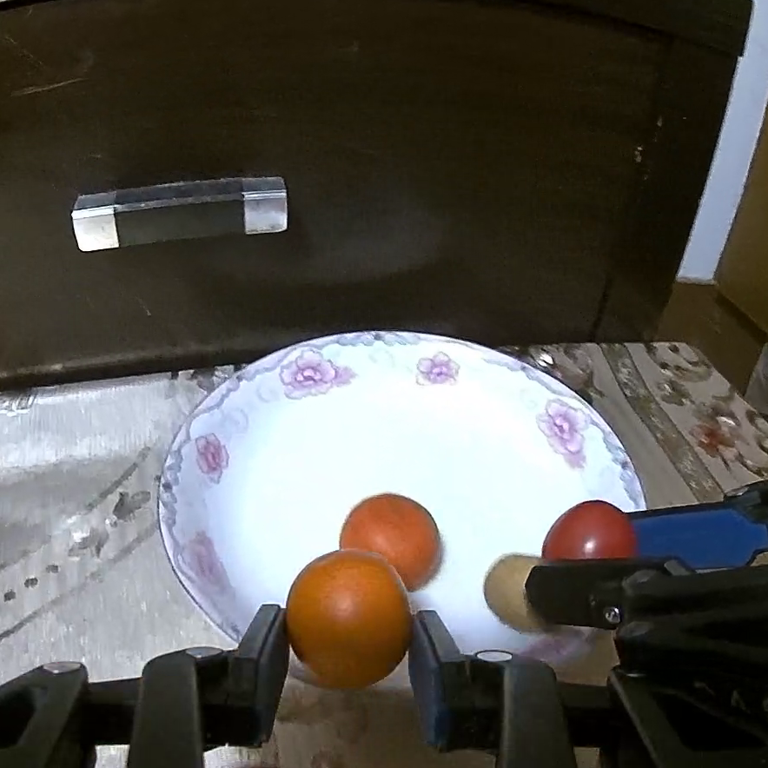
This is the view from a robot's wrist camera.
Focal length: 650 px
<question>If the red tomato-like fruit seen at <594, 530> drifted to the left in the image and the round orange-yellow fruit seen at <347, 612> didn't move, would the two get closer horizontally?</question>
<answer>Yes.</answer>
<question>Say the red tomato-like fruit seen at <594, 530> is blown rightward. Does it drift toward the edge or the middle of the image?</question>
<answer>The edge.</answer>
